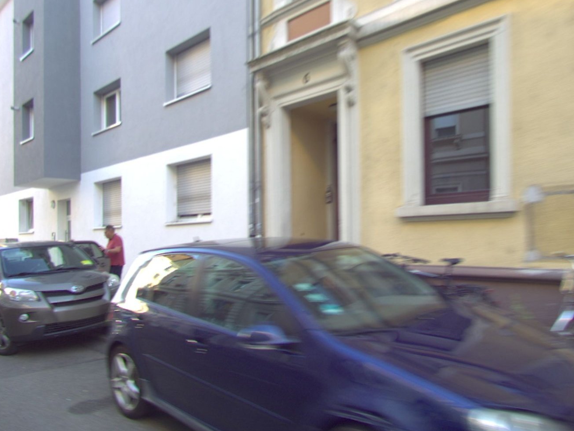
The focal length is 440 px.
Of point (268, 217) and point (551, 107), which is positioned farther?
point (268, 217)

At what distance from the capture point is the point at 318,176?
8.71 metres

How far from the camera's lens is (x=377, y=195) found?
255 inches

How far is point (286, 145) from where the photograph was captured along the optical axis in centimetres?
788

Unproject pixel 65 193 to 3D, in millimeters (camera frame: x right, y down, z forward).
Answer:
(-7265, -700, 14726)

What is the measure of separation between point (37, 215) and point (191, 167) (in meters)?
9.52

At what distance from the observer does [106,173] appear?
41.4 feet

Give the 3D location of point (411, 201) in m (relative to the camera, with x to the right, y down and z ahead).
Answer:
(1.74, -0.20, 6.04)

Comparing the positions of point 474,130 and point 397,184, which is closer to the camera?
point 397,184

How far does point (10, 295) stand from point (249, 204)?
4.00 metres

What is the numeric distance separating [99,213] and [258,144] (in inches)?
287

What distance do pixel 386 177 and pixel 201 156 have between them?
4577 millimetres

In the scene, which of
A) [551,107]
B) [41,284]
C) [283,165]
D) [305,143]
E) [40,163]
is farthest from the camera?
[40,163]

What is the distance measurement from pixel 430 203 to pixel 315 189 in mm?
2923

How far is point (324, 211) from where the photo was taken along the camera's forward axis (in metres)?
8.74

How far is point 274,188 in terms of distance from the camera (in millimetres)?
7902

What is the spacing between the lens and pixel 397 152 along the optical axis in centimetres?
627

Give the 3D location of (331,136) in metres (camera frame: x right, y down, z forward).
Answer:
(0.91, -1.55, 8.89)

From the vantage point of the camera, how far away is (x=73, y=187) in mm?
14220

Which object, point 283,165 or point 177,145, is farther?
point 177,145

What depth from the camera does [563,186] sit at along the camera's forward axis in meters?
4.80

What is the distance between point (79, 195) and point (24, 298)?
331 inches

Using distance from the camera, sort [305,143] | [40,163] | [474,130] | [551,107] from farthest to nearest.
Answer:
1. [40,163]
2. [474,130]
3. [305,143]
4. [551,107]
